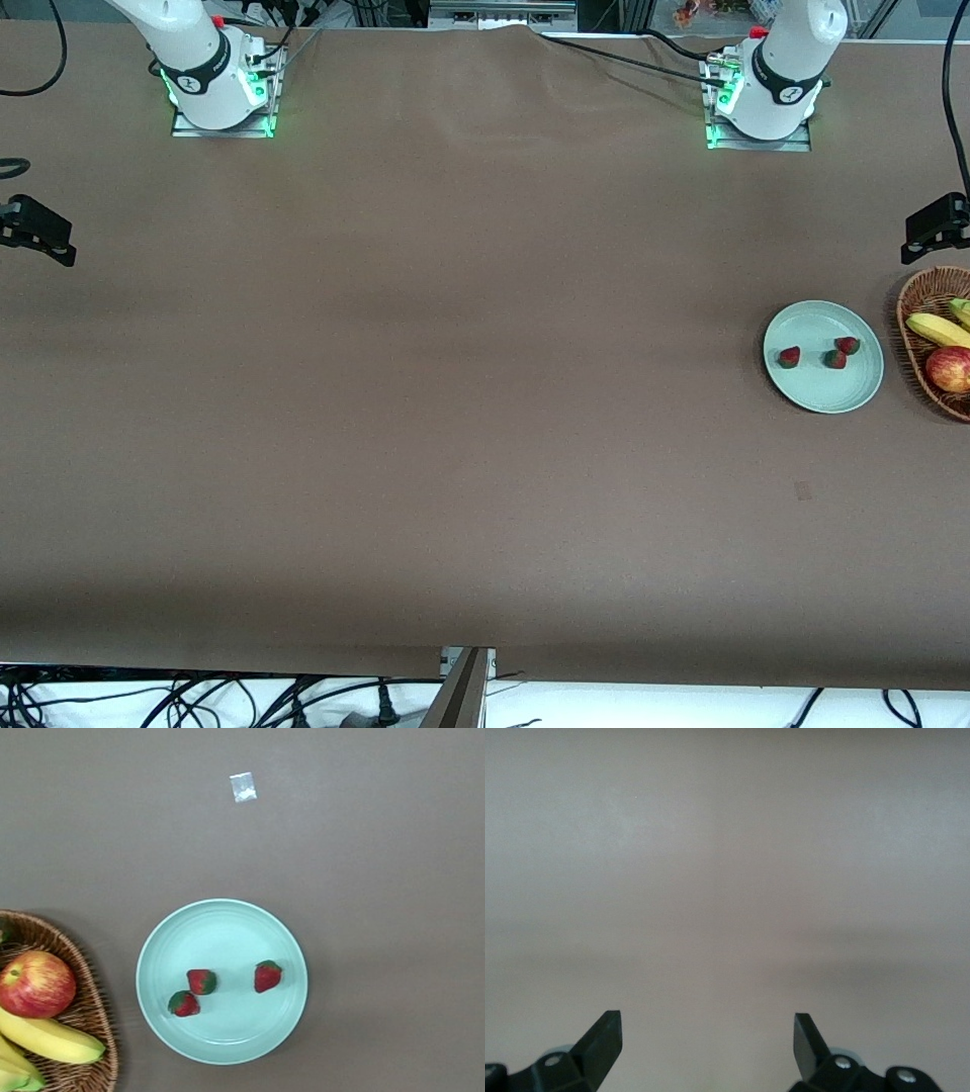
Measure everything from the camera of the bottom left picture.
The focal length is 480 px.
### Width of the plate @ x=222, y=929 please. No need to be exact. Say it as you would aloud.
One hundred ninety-nine millimetres.

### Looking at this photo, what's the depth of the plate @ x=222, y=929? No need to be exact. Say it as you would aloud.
Five hundred sixty-one millimetres.

